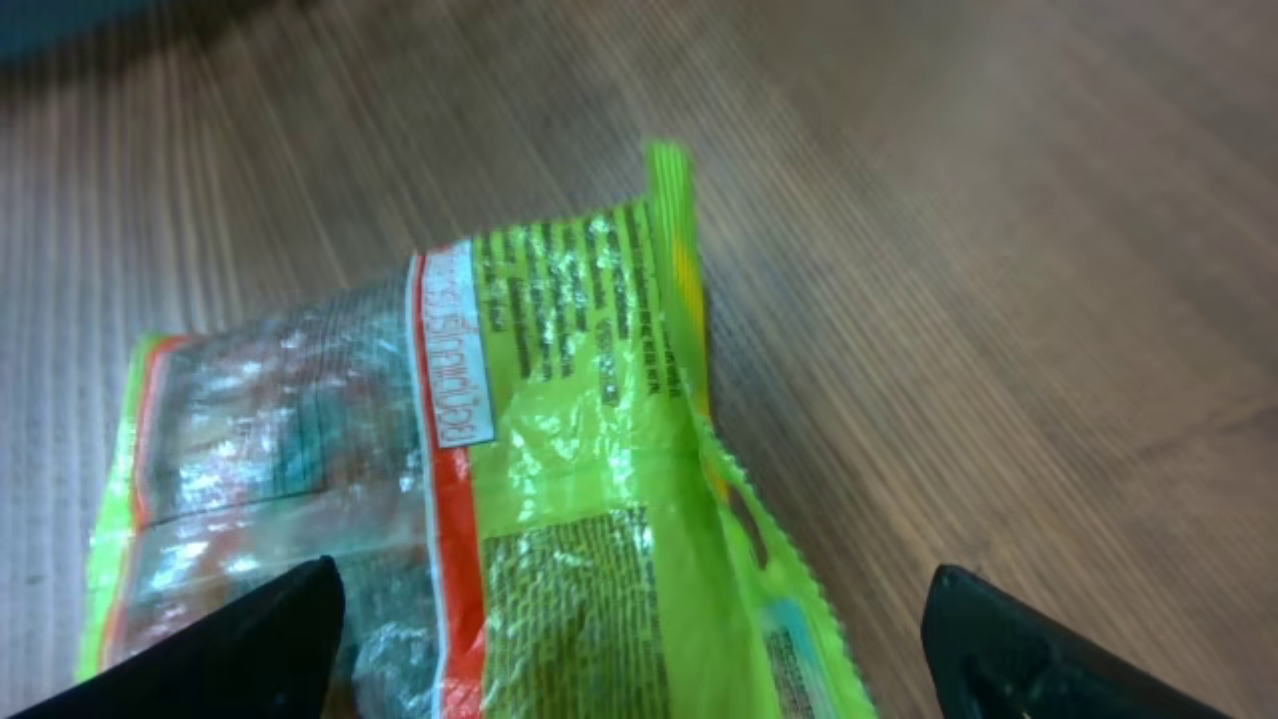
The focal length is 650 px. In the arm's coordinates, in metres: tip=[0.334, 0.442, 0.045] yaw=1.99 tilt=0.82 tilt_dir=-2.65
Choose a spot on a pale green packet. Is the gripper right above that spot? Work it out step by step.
Pale green packet: at (592, 570)
Going straight down, the gripper lands at: (641, 599)
Offset right in the image ≈ -0.010 m
Offset up in the image ≈ 0.005 m
Image right, in the arm's axes = (cos(yaw), sin(yaw)) = (cos(1.99), sin(1.99)) = (-0.407, 0.913)
Image up, in the arm's axes = (-sin(yaw), cos(yaw)) = (-0.913, -0.407)
Move = offset right × image right + offset up × image up = -0.010 × (-0.407, 0.913) + 0.005 × (-0.913, -0.407) = (0.000, -0.011) m
Target = tip + move = (0.334, 0.442) + (0.000, -0.011) = (0.334, 0.431) m
Distance to move = √(0.000² + (-0.011)²) = 0.011 m
Lined up (within 0.02 m)? 0.011 < 0.02, so yes
